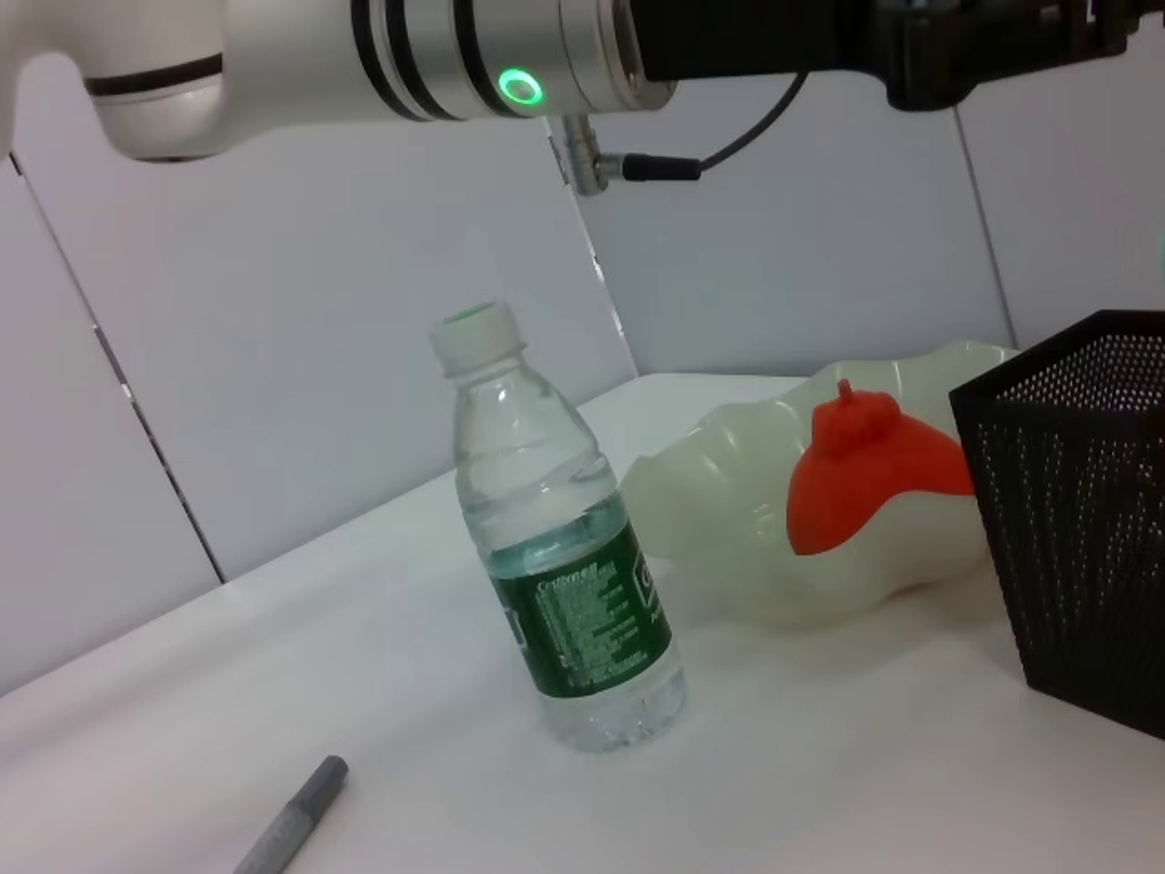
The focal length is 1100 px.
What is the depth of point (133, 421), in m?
0.813
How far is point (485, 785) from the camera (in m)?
0.439
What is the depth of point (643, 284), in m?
0.947
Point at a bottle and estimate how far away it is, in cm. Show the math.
Position in the image: (543, 510)
Endpoints: (465, 311), (636, 741)
Size in pixels = sqrt((636 - 465)^2 + (741 - 311)^2) = 463 px
Actual size ≈ 17.6 cm
Distance from the camera = focal length * actual size / size in pixels = 1100 * 17.6 / 463 = 41.8 cm
